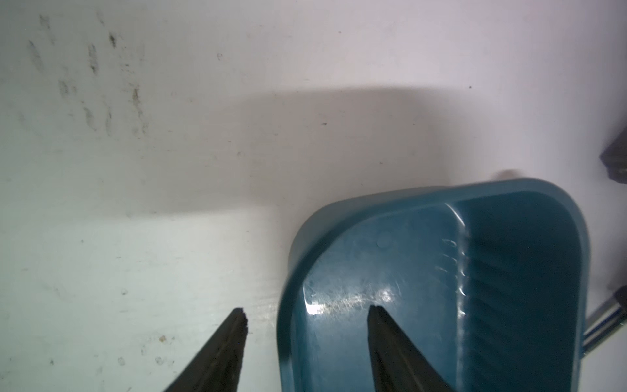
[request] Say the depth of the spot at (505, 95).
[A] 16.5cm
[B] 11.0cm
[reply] [A]
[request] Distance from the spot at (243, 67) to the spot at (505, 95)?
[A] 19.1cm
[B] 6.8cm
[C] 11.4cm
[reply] [A]
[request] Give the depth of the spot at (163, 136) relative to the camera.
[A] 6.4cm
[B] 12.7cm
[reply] [B]
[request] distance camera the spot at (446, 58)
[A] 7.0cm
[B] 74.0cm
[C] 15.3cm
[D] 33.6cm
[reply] [C]
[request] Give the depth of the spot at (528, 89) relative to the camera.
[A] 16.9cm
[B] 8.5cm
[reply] [A]
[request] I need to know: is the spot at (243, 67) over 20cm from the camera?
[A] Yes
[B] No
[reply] [B]
